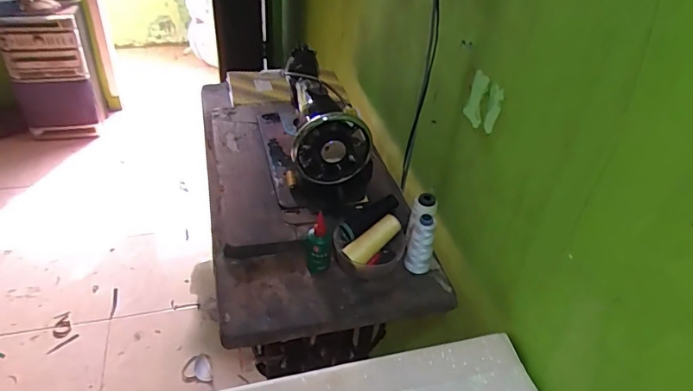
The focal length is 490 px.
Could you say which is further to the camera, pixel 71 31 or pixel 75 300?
pixel 71 31

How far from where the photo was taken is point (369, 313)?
2.609 feet

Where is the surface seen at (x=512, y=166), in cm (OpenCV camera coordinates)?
(24.0, -4.2, 70.3)

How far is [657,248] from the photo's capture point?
1.597 ft

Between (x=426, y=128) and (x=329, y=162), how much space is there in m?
0.221

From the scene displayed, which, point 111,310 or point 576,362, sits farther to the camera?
point 111,310

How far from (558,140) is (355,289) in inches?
15.59

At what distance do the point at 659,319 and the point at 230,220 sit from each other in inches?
26.45

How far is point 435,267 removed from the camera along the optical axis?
0.867 metres

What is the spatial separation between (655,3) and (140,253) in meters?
1.874

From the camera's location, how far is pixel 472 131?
79.9 cm

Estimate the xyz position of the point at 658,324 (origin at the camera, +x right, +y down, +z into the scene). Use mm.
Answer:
(321, 133, 502)

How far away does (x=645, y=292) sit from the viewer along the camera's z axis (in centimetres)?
51.0

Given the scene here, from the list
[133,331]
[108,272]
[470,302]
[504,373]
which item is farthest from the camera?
[108,272]

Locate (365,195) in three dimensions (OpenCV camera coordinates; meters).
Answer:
(0.037, -0.001, 0.975)

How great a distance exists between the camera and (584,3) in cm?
55.3

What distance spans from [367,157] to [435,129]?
162 mm

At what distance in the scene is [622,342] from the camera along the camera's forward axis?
546 mm

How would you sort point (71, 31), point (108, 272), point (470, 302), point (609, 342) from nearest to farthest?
point (609, 342) < point (470, 302) < point (108, 272) < point (71, 31)

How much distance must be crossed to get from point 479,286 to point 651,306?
0.377 metres

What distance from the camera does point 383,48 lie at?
129.2 centimetres

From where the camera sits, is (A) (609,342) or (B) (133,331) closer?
(A) (609,342)

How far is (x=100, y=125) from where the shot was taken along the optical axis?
8.554 ft
